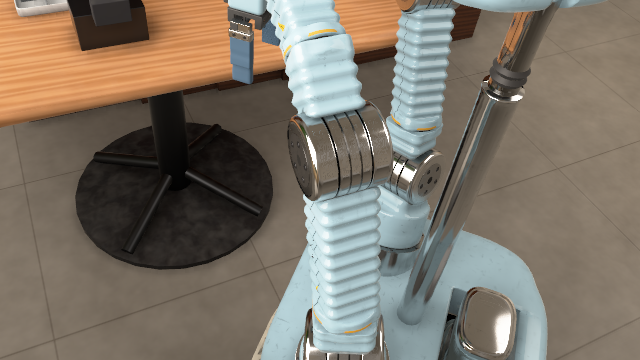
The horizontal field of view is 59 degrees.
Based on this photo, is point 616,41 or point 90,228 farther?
point 616,41

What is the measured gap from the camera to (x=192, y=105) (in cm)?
221.1

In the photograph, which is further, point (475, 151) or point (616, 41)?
point (616, 41)

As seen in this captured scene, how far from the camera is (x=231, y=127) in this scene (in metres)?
2.15

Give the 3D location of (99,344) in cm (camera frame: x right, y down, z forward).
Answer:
(-59.0, 44.0, 152.2)

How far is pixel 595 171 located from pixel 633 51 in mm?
988

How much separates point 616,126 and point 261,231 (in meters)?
1.58

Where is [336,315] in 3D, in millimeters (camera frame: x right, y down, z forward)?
(21, 169, 710)

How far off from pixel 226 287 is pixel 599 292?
1.16 metres

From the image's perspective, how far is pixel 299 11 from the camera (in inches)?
23.53

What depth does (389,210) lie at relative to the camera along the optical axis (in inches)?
42.57

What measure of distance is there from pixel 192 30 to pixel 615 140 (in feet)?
5.99

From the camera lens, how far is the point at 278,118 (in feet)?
7.24

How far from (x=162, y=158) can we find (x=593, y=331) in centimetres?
139.7

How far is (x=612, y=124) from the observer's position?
2384 millimetres

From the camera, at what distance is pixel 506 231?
6.328 feet

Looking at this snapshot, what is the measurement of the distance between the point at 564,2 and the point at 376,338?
1.570ft

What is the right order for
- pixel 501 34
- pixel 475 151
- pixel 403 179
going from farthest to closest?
pixel 501 34, pixel 403 179, pixel 475 151

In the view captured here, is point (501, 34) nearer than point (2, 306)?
No

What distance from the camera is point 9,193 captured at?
1836 mm

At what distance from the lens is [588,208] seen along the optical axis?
2039 millimetres

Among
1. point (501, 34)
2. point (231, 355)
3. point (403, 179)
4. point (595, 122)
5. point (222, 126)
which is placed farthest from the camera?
point (501, 34)

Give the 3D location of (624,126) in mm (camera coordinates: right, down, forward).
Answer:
(1274, -224, 2383)
